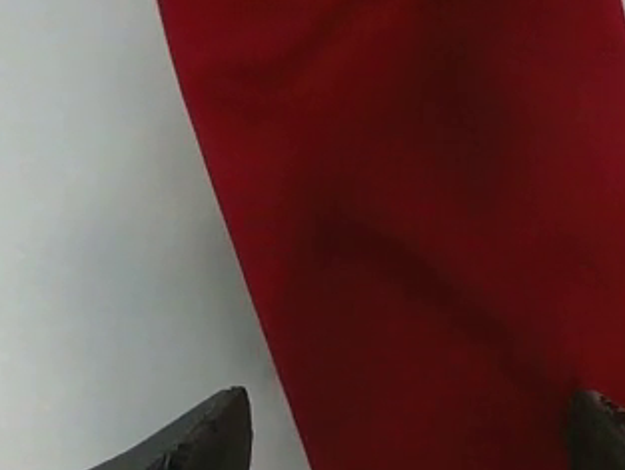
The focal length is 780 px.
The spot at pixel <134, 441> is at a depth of 16.6 centimetres.
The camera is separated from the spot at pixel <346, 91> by 15.1 centimetres.
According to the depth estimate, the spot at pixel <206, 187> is 16.4 centimetres from the camera.
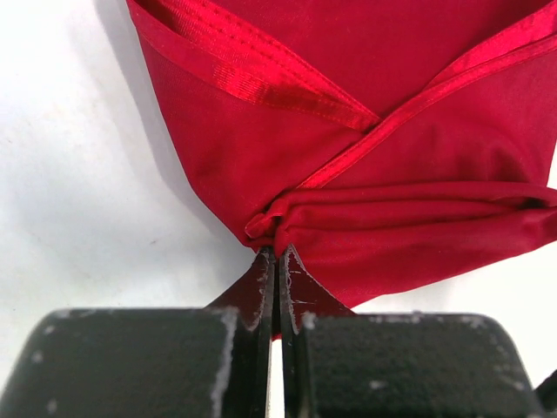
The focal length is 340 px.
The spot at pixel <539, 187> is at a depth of 21.2 centimetres.
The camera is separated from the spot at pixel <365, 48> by 16.4 centimetres.
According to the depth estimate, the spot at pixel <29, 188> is 11.5 centimetres from the camera.
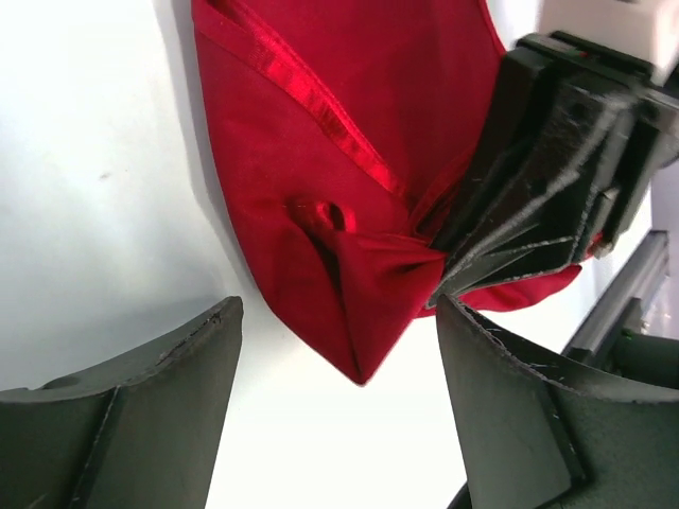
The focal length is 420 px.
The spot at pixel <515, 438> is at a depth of 8.3 centimetres.
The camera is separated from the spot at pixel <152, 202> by 13.9 centimetres.
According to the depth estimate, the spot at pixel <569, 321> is 40.7 centimetres from the camera.
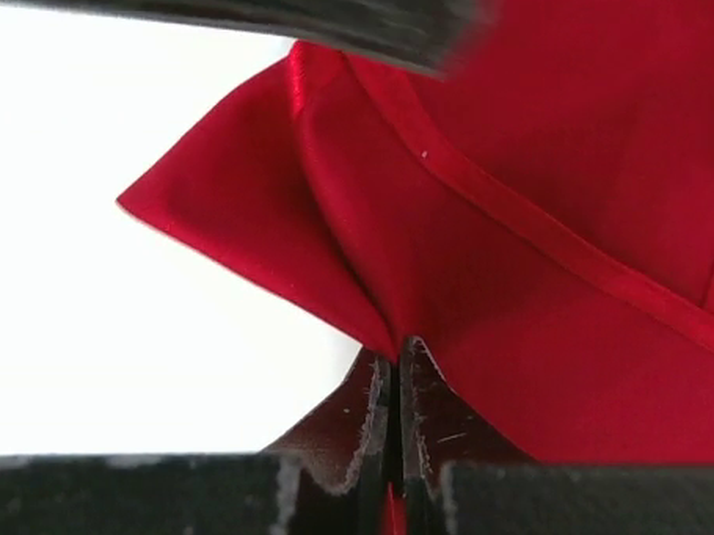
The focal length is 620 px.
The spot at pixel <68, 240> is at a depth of 18.3 centimetres.
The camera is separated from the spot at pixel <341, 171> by 15.1 centimetres.
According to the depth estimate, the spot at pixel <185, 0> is 7.8 centimetres from the camera.
